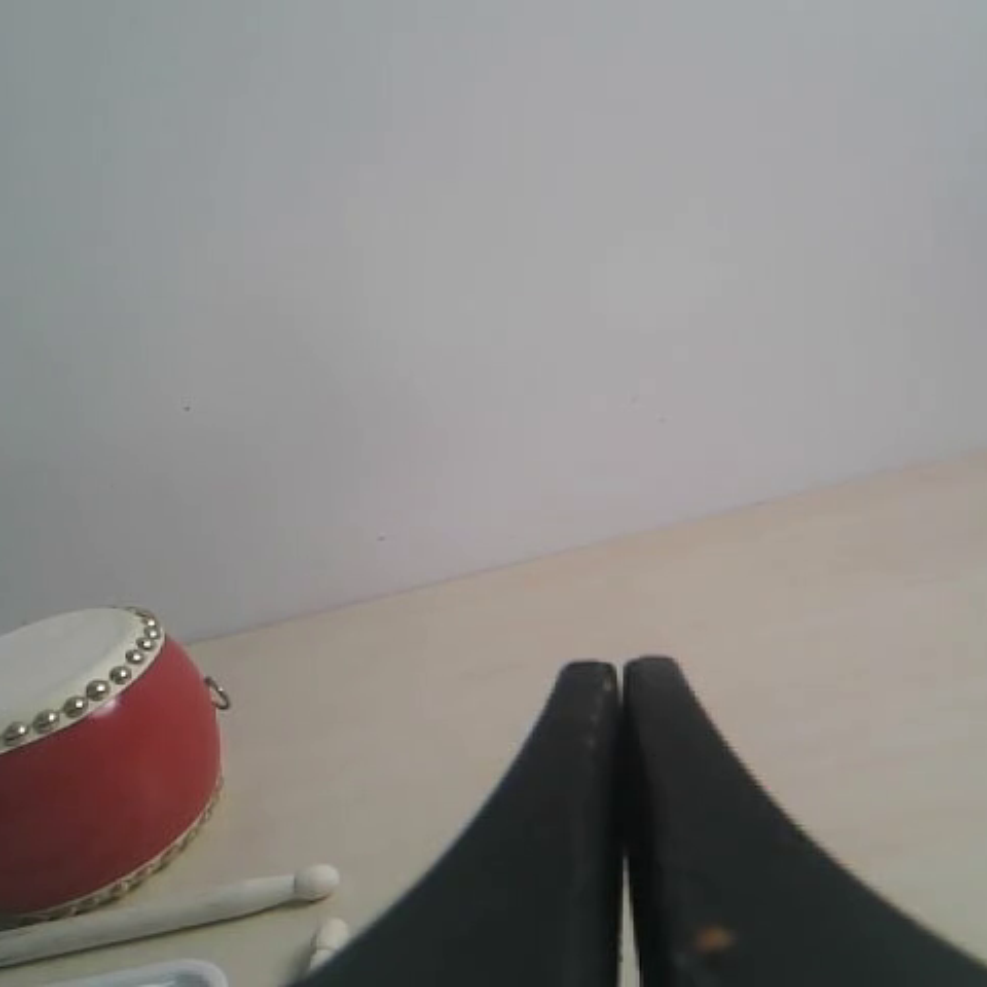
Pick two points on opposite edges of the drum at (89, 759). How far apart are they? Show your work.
Actual size ≈ 13.9 cm
Endpoints: (89, 609), (89, 907)
Apparent size = 907 - 609 = 298 px
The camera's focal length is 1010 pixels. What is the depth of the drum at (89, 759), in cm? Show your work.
Distance = focal length · actual size / apparent size = 1010 · 13.9 / 298 = 47.1 cm
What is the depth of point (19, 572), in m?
0.665
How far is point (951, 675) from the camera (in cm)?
49.0
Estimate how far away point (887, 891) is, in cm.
38.0
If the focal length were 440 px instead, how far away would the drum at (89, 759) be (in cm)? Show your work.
Distance = focal length · actual size / apparent size = 440 · 13.9 / 298 = 20.5 cm
